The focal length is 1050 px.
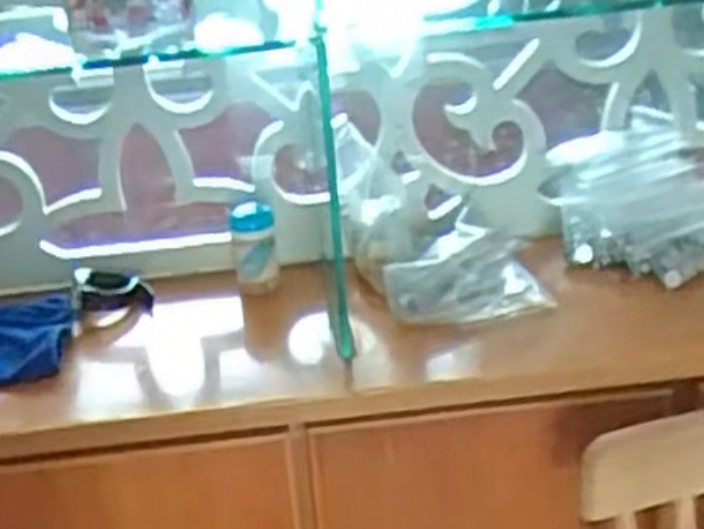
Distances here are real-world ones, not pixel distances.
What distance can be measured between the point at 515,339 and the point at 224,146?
1.379ft

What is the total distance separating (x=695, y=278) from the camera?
1001 millimetres

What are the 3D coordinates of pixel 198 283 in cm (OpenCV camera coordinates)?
(-16.3, 2.0, 110.7)

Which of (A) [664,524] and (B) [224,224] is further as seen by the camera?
(B) [224,224]

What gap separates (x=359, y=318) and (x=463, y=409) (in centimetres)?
21.7

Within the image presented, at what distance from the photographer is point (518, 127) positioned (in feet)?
3.48

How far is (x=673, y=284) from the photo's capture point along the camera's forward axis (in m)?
0.98

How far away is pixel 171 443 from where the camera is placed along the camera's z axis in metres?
0.88

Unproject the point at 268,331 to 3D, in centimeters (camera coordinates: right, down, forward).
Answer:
(-8.9, 7.2, 111.7)

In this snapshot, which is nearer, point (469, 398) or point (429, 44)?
point (469, 398)

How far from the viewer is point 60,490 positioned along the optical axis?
89.1cm

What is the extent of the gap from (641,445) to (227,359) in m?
0.47

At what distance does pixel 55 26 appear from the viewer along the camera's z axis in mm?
1011

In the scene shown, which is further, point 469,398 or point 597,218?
point 597,218

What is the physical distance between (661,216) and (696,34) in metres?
0.18

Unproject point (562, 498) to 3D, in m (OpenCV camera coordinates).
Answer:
(0.185, 0.207, 0.939)

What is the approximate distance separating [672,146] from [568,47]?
0.447 ft

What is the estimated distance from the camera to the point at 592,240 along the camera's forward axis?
103.9 centimetres

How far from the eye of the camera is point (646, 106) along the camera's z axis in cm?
108.8

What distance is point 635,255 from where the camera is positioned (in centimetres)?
101.9

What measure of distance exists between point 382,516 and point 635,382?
0.25 meters
